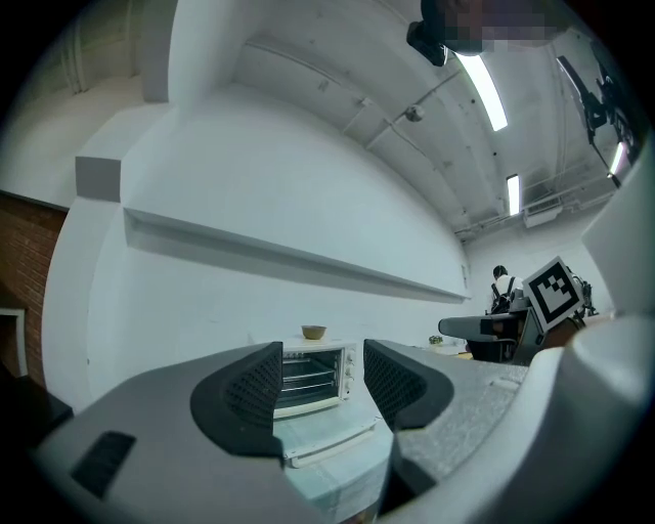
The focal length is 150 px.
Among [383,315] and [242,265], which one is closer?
[242,265]

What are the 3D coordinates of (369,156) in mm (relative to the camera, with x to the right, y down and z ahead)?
(527, -1320, 1649)

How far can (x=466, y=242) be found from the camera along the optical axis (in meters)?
3.600

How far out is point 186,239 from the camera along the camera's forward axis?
2.125 ft

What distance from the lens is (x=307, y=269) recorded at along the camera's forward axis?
1004 mm

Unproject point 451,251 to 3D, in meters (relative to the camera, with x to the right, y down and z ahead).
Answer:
(2.523, -0.240, 2.639)

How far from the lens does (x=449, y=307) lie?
2.302 m

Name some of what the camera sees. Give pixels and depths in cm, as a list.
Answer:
- oven (310, 377): 58.1 cm

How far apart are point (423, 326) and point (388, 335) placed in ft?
2.388

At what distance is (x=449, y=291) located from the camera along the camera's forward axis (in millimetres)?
2073

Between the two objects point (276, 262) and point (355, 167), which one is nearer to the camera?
point (276, 262)

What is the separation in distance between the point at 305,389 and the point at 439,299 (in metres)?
2.399

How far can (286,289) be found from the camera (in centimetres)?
89.8

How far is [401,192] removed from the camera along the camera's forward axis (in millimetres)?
1843

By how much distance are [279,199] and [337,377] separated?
0.950 metres

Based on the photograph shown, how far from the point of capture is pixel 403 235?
5.060ft

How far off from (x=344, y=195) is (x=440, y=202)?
2.447m

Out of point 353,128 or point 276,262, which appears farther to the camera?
point 353,128
